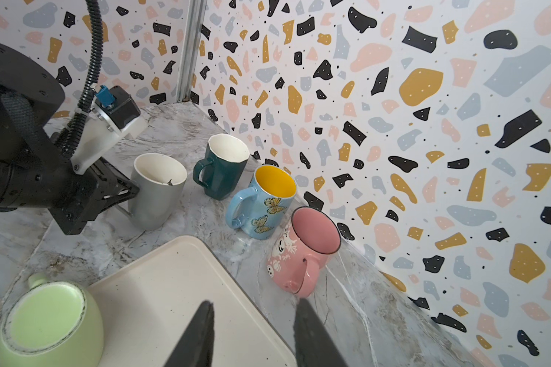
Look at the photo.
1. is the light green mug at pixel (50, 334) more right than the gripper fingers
no
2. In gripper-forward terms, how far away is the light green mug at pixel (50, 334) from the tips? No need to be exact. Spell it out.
seven centimetres
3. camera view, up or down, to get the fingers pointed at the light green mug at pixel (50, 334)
down
